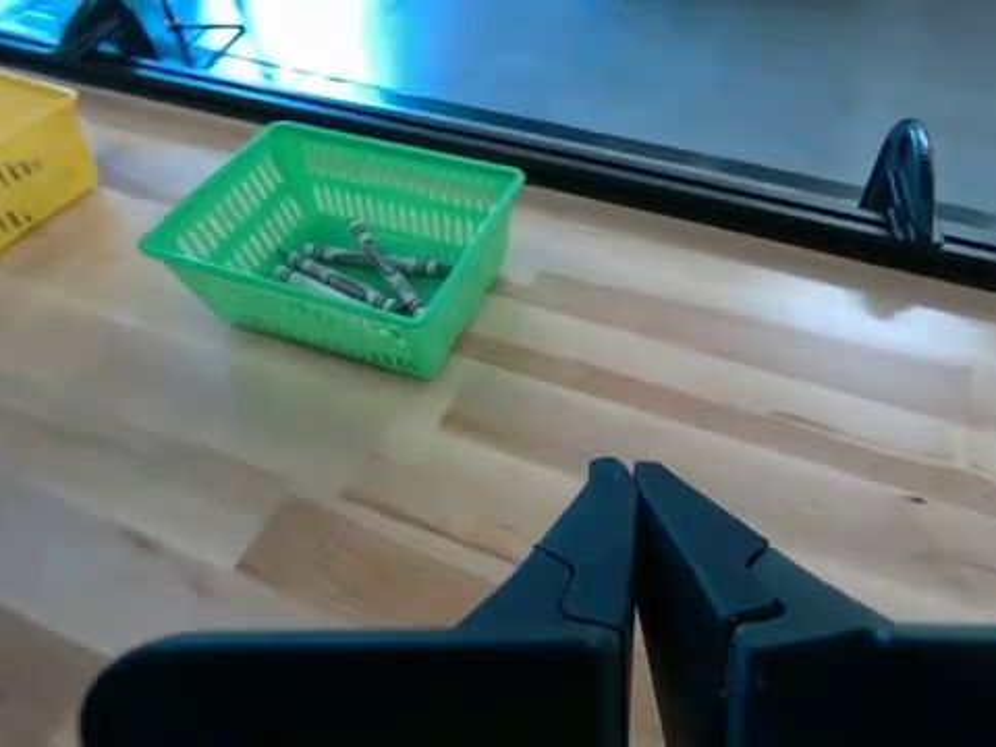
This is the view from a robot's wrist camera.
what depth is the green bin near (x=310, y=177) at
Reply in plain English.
From where the picture was taken, the green bin near (x=310, y=177) is about 38.2 centimetres away.
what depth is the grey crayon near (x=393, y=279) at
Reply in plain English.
From where the picture was taken, the grey crayon near (x=393, y=279) is about 35.4 centimetres away.
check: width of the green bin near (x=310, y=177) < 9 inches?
Yes
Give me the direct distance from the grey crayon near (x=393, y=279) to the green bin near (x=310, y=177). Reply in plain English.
The direct distance between the grey crayon near (x=393, y=279) and the green bin near (x=310, y=177) works out to 8.8 centimetres.
